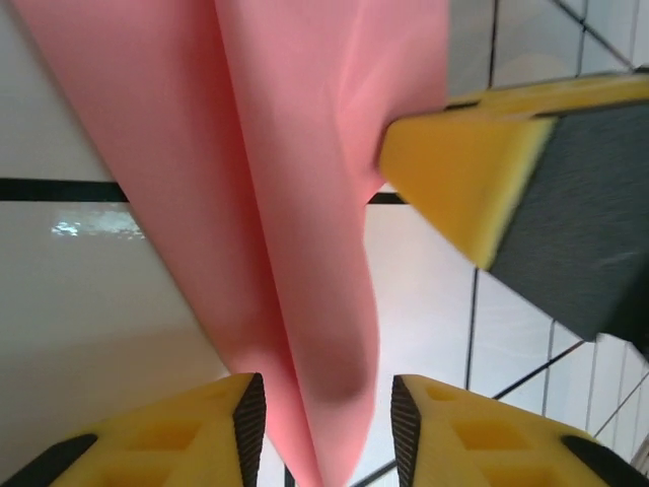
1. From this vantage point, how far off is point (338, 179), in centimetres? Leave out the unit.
10.1
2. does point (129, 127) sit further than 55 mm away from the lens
yep
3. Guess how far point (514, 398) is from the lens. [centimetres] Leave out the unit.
22.0
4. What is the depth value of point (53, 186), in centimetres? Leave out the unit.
7.2
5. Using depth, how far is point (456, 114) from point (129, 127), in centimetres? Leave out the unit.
7.4
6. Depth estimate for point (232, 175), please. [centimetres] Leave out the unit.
9.3
